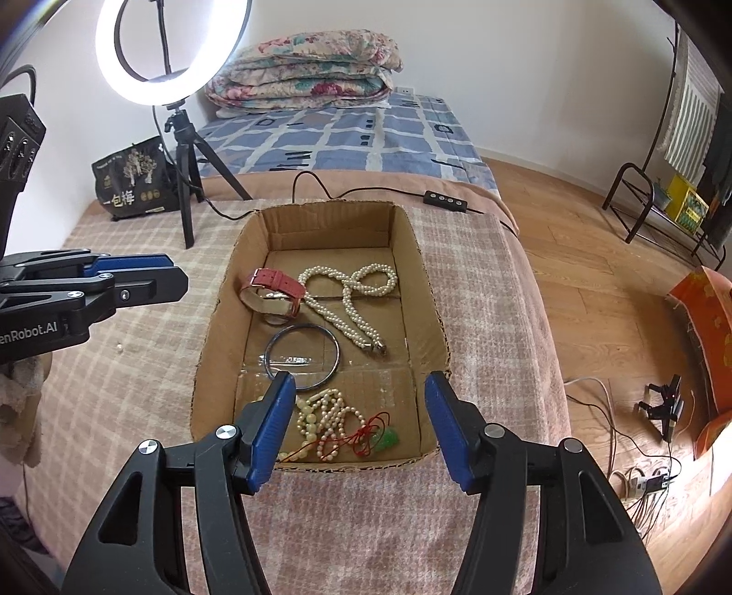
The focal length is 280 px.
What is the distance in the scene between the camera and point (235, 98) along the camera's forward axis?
0.775m

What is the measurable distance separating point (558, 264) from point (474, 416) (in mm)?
994

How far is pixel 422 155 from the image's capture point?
0.554m

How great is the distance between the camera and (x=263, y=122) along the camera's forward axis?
75.0cm

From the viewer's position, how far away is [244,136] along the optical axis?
66.3 centimetres

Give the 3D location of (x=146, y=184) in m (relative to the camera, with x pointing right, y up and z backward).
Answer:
(-0.386, 0.217, -0.365)

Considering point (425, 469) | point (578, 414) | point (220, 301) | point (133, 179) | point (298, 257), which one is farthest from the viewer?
point (578, 414)

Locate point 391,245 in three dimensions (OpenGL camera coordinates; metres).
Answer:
(0.037, 0.070, -0.325)

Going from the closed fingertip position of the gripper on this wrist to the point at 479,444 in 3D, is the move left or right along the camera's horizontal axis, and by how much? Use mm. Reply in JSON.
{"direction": "right", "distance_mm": 33}

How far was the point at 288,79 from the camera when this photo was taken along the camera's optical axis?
75.4cm

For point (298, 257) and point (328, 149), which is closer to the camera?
point (298, 257)

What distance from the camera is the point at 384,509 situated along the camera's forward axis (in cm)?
17.0

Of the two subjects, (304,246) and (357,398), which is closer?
(357,398)

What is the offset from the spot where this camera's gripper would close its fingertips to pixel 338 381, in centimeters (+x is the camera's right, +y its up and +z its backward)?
(-1.9, -2.8, -9.8)

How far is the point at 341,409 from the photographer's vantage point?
0.680 ft

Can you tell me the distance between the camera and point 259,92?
0.768 meters

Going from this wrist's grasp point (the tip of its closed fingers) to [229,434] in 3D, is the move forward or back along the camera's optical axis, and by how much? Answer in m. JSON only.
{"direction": "back", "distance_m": 0.057}

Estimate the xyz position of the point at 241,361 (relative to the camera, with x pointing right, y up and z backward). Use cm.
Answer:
(-10.7, -5.2, -23.6)

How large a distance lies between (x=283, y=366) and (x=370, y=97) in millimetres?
984

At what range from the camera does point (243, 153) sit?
1.889 ft

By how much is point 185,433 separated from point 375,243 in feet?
0.945

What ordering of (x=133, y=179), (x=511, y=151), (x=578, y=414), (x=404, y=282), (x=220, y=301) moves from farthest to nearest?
(x=511, y=151) > (x=578, y=414) > (x=133, y=179) > (x=404, y=282) > (x=220, y=301)

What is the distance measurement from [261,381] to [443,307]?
19.0cm

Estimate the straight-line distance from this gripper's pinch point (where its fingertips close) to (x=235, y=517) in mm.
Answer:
90

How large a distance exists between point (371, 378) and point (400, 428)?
0.049 meters

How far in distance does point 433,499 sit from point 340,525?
74mm

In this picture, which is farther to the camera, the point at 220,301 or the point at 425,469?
the point at 220,301
